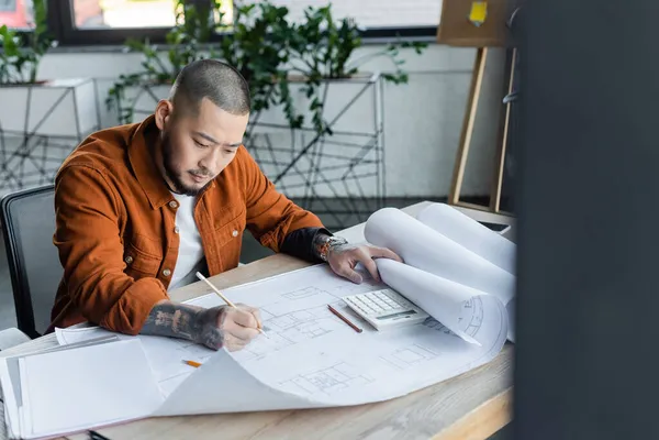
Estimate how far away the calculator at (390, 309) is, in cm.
129.6
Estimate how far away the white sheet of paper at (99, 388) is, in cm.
105.7
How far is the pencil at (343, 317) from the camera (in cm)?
127.2
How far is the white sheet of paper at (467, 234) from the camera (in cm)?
154.1
